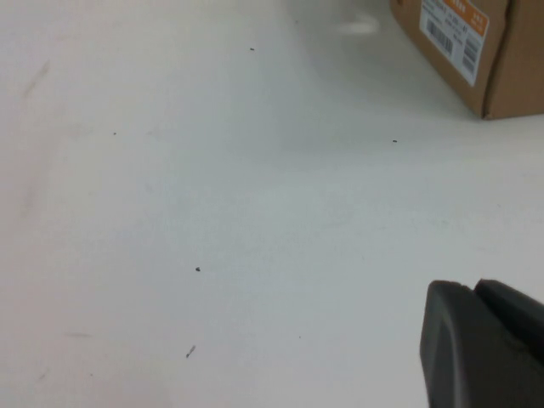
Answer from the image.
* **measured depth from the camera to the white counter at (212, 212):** 0.32 m.
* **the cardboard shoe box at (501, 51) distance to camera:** 0.34 m.
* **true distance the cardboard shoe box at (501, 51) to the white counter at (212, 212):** 0.21 m.
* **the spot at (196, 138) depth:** 0.38 m.
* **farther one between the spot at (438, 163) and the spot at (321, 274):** The spot at (438, 163).
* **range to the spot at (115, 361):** 0.25 m.
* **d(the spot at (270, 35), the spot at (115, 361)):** 0.36 m.
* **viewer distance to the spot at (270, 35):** 0.50 m.
